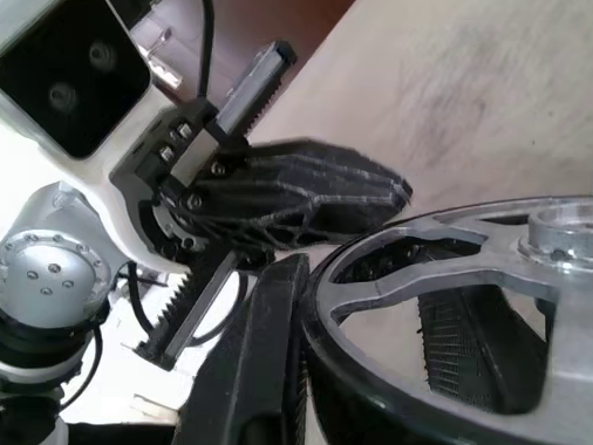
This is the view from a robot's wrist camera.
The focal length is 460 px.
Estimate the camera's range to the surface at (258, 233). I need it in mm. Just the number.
129
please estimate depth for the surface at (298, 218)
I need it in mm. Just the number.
114
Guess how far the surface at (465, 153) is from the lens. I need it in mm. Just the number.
256
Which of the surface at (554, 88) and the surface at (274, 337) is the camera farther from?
surface at (554, 88)
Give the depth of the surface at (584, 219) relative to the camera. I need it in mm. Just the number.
80
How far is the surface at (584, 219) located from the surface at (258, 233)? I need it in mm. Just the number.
79
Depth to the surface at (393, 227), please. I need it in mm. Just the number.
99
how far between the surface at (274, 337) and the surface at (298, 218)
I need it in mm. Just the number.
49
